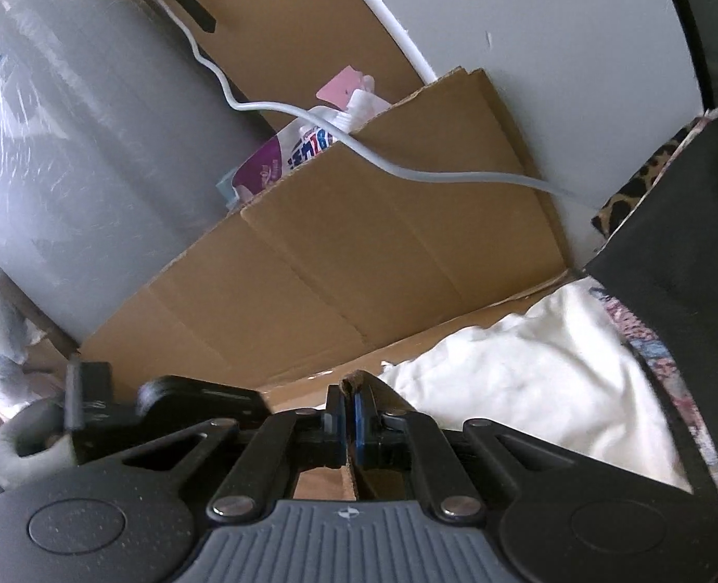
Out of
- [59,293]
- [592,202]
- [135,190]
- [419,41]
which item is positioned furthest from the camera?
[59,293]

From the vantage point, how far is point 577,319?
0.280 m

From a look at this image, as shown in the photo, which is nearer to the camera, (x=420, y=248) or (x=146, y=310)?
(x=420, y=248)

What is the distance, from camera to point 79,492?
0.047m

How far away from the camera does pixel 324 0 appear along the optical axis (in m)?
0.448

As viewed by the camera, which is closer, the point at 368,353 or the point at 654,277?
the point at 654,277

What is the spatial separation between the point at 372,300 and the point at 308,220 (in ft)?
0.365

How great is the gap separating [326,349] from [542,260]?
26.4 centimetres

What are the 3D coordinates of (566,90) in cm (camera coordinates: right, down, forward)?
(15.9, -15.5, 23.6)

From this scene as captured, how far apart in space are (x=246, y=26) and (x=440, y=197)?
0.443m

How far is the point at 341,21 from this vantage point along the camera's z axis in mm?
471

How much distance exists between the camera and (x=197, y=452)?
0.230ft

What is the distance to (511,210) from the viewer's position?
300mm

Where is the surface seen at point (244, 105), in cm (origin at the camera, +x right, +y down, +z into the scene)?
(-10.0, -16.6, 30.4)

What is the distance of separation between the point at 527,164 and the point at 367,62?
1.197ft

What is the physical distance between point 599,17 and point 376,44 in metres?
0.375

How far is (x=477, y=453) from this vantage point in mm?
76

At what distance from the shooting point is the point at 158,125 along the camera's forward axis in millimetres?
443

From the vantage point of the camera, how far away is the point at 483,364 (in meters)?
0.298

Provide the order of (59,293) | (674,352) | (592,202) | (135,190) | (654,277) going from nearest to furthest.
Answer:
1. (674,352)
2. (654,277)
3. (592,202)
4. (135,190)
5. (59,293)

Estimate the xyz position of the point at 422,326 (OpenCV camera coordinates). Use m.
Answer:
(0.068, 0.038, 0.413)

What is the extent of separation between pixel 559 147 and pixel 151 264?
50.6 cm

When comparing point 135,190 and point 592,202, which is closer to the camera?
point 592,202
